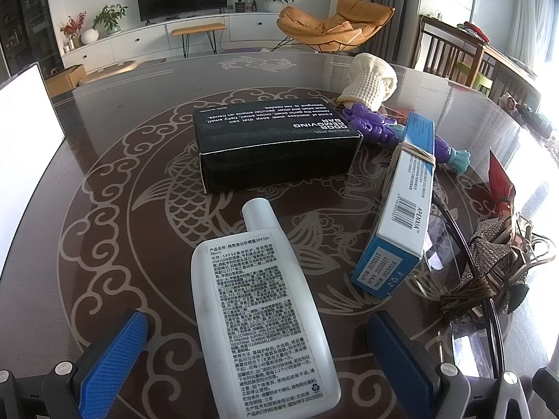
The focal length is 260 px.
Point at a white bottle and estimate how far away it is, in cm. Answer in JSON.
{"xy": [270, 366], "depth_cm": 9.1}
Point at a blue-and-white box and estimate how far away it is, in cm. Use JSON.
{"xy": [394, 249], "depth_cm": 9.6}
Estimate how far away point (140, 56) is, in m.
2.006
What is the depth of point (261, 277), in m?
0.114
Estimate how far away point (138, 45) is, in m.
1.901
